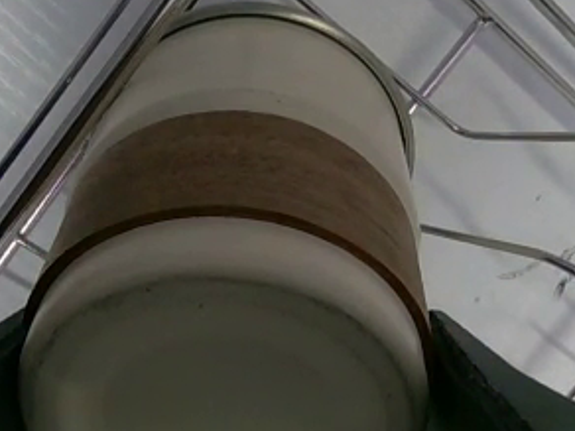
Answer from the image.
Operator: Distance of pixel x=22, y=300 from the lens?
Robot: Roughly 22.3 centimetres from the viewpoint.
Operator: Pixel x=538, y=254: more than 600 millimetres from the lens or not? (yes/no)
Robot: No
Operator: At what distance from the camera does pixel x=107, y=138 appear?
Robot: About 14.0 centimetres.
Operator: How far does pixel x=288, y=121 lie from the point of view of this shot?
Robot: About 13.0 centimetres from the camera.
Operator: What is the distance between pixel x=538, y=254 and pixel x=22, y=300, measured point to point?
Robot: It's about 16.5 centimetres.
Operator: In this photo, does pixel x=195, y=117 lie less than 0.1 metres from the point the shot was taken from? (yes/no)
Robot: No
